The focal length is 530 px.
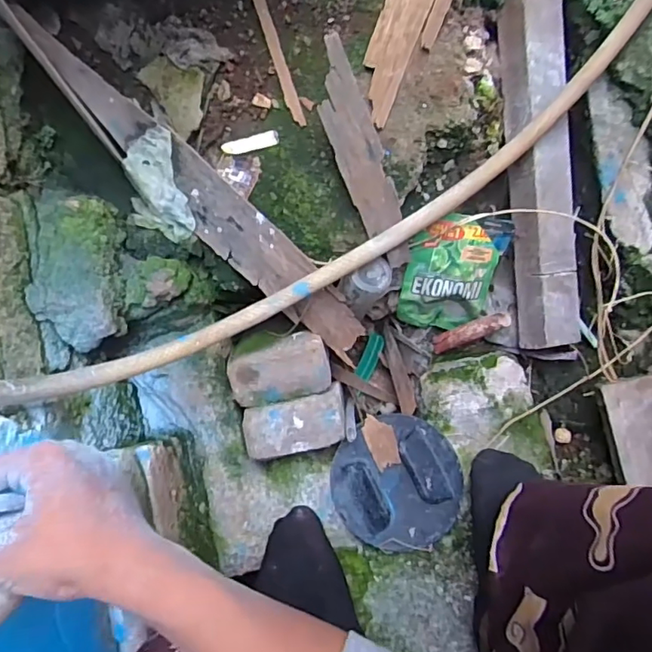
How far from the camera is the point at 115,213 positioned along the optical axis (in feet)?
1.752

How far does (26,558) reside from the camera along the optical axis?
0.287 m

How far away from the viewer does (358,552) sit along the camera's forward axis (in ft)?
1.897

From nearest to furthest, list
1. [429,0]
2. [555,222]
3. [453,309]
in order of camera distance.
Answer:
[429,0], [555,222], [453,309]

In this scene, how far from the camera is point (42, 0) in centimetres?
53.6

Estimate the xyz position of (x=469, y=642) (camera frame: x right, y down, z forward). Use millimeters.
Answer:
(140, 307, 525)

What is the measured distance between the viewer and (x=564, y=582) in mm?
369

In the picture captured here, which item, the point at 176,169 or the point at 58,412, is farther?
the point at 176,169

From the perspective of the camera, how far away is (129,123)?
1.751 ft

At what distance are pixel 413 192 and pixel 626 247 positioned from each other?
0.230m

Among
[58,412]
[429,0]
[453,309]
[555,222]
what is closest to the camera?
[58,412]

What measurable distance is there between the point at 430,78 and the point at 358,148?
0.330 ft

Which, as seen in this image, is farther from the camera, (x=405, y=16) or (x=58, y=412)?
(x=405, y=16)

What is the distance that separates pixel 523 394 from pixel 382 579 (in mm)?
244

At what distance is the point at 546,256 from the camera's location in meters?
0.556

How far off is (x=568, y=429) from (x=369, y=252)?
286 millimetres

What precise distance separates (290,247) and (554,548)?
0.358 metres

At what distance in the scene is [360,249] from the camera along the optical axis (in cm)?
54.1

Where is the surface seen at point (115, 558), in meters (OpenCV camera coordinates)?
(-0.116, 0.128, 0.296)

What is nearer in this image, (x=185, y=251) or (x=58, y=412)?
(x=58, y=412)

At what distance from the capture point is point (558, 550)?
384 mm

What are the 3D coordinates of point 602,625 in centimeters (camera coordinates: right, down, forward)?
(15.4, 16.7, 30.2)

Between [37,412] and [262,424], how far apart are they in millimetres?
213
